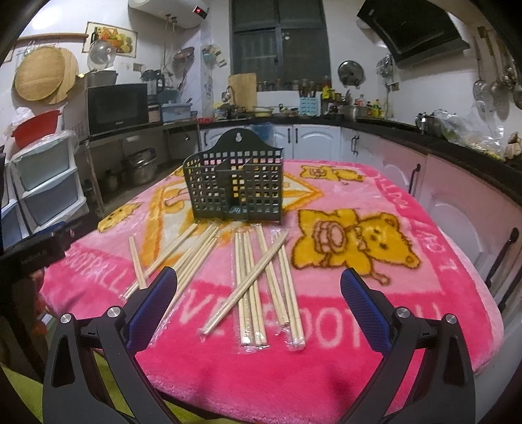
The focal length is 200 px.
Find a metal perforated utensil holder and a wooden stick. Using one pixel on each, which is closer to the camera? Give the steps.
Metal perforated utensil holder: pixel (216, 181), depth: about 34.1 cm
Wooden stick: pixel (212, 321), depth: about 17.7 cm
Compare the depths: 17.7 < 34.1
Answer: wooden stick
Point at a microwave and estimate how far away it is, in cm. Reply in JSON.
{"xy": [116, 109], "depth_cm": 73.6}
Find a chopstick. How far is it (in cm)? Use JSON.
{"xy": [138, 271], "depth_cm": 23.8}
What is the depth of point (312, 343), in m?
0.153
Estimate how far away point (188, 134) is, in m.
1.693
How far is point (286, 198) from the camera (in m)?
0.451
